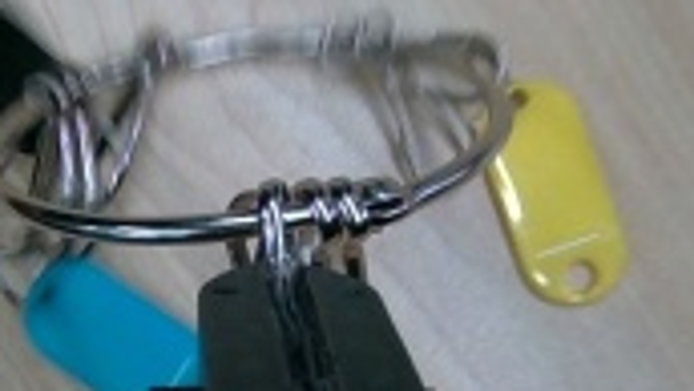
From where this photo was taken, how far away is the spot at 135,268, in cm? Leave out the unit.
18
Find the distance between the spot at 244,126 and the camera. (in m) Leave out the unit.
0.19
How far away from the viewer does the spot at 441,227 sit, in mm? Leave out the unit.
189
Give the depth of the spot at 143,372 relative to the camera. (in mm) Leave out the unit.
172
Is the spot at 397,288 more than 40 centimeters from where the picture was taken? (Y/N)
N.
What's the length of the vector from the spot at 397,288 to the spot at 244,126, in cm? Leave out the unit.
5
